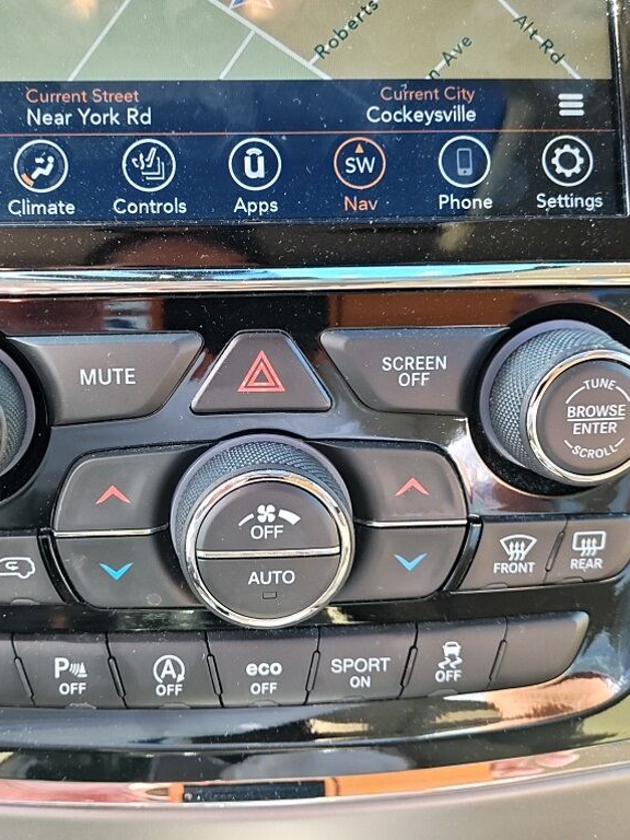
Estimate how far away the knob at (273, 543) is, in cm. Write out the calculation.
Edge pixels: (262, 435), (262, 629)
True span ~ 4.5 cm
Apparent span = 629 - 435 = 194 px
Focal length ~ 810 px
Depth = focal length * true span / apparent span = 810 * 4.5 / 194 = 18.8 cm
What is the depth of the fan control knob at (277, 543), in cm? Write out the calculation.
Edge pixels: (182, 553), (352, 553)
True span ~ 4.1 cm
Apparent span = 352 - 182 = 170 px
Depth = focal length * true span / apparent span = 810 * 4.1 / 170 = 19.5 cm
